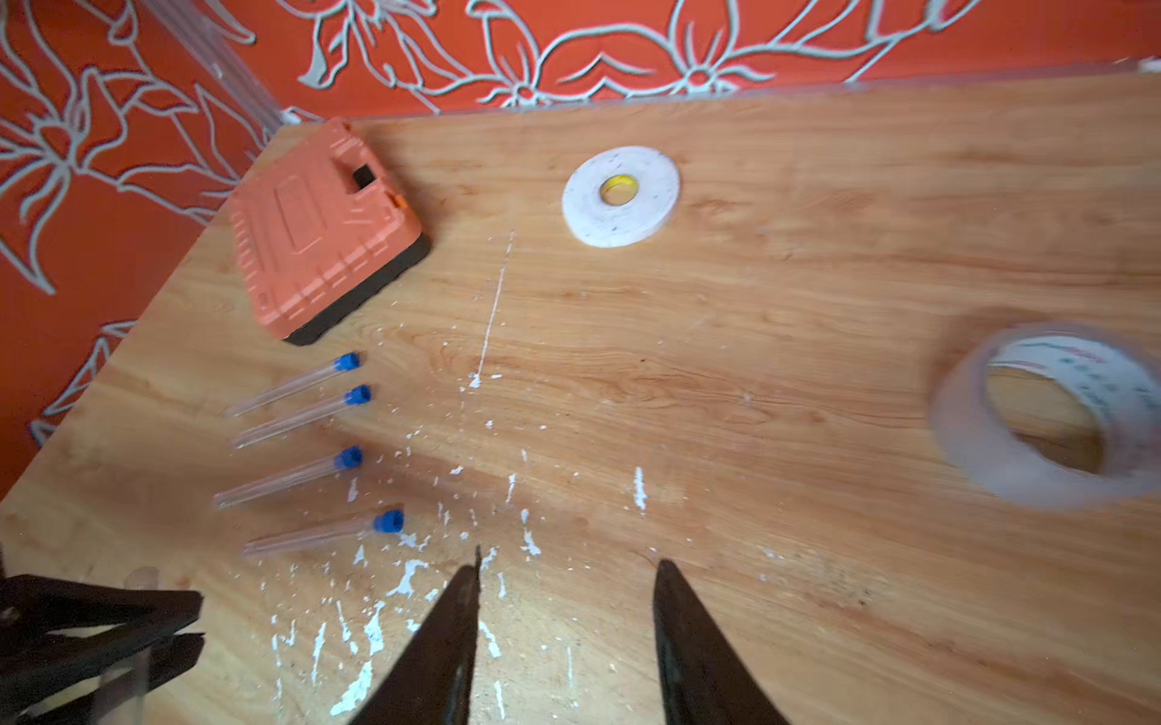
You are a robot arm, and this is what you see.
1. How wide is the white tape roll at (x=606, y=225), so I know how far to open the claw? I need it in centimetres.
I'd put it at 12.3 cm.
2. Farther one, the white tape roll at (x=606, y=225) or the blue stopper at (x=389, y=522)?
The more distant is the white tape roll.
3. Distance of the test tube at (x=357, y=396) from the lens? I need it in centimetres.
I'd estimate 40.1 cm.
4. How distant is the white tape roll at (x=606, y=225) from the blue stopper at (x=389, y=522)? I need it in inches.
They're about 12.7 in apart.
